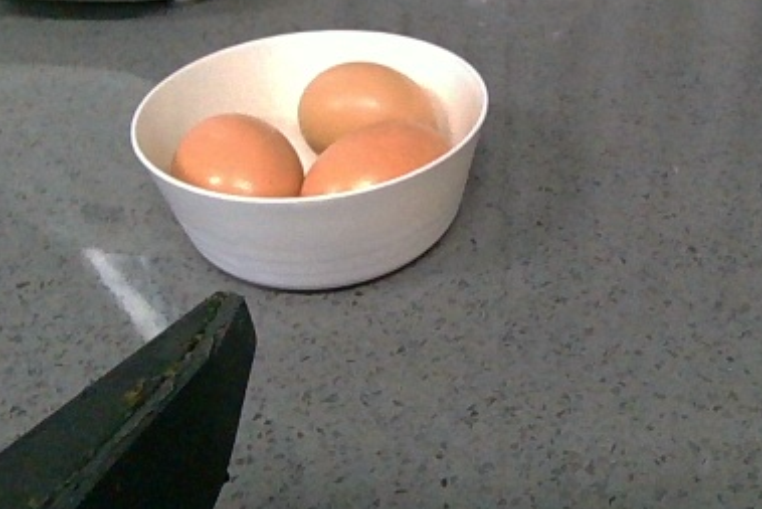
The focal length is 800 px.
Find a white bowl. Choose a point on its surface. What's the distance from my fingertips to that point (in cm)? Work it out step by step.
Where the fingertips would meet: pixel (560, 318), depth ~ 10.0 cm
White bowl: pixel (350, 238), depth ~ 24.1 cm
Ahead = object depth - fingertip depth = 24.1 - 10.0 = 14.1 cm
Right of the fingertips ~ -5.2 cm
Down from the fingertips ~ 0.8 cm
Distance = sqrt(ahead**2 + right**2 + down**2) = sqrt(14.1**2 + (-5.2)**2 + 0.8**2) = 15.0 cm
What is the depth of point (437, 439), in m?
0.21
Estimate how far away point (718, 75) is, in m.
0.41
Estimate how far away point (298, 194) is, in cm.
26.3
